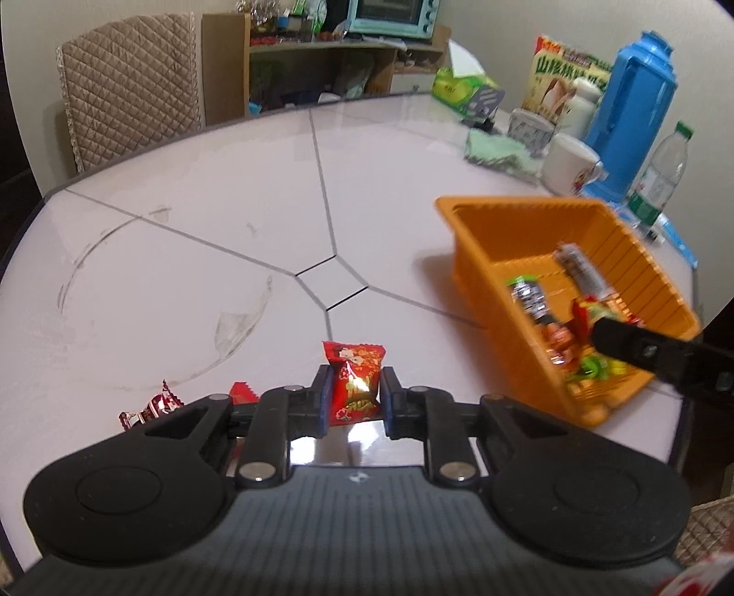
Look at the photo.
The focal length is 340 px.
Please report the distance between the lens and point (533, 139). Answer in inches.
About 20.8 in from the camera.

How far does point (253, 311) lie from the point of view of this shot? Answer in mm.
Somewhere near 261 mm.

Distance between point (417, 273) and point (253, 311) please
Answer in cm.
~15.0 cm

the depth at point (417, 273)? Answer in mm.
It's roughly 313 mm from the lens.

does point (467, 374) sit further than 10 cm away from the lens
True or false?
True

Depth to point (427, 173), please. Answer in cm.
The camera is 44.3 cm from point (427, 173).

